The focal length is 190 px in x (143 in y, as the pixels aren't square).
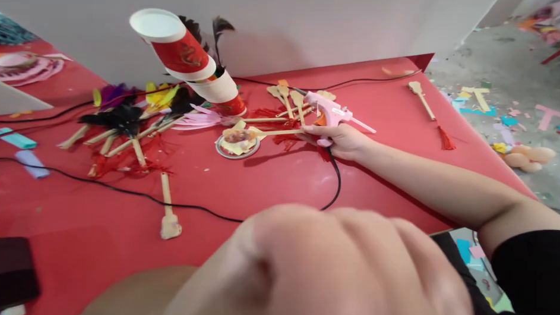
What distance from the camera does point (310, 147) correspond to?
40.8 centimetres

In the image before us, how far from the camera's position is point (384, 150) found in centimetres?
29.5

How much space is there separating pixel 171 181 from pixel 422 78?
2.194 feet

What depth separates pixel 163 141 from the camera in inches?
19.79

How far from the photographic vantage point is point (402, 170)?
28.2 cm

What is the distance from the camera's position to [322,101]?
1.150 feet

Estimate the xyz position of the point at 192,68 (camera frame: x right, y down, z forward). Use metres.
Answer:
(-0.123, -0.176, 0.334)

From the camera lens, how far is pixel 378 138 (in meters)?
0.393

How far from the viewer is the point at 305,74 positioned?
0.536 meters

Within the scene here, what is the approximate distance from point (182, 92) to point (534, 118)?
6.893ft

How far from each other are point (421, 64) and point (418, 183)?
3.123 feet

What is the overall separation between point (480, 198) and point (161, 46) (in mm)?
509

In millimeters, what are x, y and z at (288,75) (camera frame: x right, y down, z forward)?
(28, -295, 543)

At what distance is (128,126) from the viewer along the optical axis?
51.6cm

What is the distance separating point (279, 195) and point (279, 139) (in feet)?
0.511

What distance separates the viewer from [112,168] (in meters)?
0.484

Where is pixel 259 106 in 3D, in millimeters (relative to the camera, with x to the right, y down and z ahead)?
(-43, -164, 499)
